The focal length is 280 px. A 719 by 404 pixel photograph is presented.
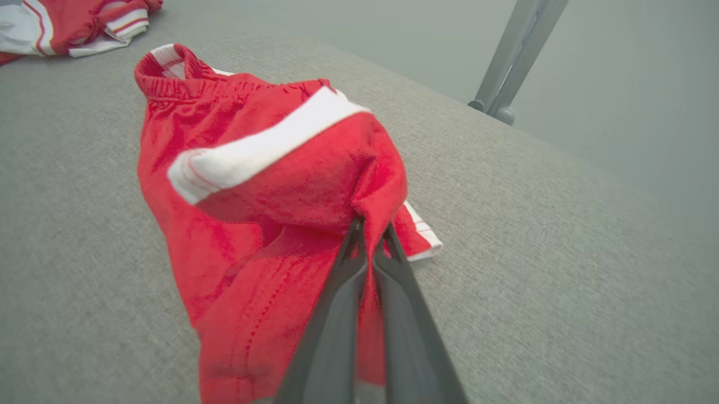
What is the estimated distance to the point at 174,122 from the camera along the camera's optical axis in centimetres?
18.9

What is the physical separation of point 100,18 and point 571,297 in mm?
490

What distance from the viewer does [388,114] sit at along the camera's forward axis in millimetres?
264

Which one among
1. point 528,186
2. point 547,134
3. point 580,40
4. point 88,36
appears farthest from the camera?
point 547,134

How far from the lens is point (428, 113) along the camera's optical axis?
28.1 centimetres

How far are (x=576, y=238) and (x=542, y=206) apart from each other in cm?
3.1

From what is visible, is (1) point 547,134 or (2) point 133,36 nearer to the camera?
(2) point 133,36

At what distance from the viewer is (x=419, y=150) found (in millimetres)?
232

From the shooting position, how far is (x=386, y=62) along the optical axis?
650 millimetres

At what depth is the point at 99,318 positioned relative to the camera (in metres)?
0.13

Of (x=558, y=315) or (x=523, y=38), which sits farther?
(x=523, y=38)

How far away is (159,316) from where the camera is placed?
13.5 centimetres

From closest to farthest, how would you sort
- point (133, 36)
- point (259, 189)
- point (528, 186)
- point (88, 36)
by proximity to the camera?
point (259, 189)
point (528, 186)
point (88, 36)
point (133, 36)

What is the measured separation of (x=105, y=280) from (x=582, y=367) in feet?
0.84

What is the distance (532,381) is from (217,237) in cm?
17.4

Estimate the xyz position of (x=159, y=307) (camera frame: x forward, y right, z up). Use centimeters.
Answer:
(13.8, -10.0, -5.4)

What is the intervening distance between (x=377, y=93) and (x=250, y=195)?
0.24 metres

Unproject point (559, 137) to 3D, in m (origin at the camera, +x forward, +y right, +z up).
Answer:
(0.534, 0.393, 0.126)

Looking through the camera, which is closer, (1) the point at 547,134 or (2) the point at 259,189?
(2) the point at 259,189

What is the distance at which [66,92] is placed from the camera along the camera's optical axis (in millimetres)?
241

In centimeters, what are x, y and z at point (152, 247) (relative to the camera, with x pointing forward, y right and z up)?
(15.6, -11.8, -2.6)

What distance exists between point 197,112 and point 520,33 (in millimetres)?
540

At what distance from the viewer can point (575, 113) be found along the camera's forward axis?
494mm
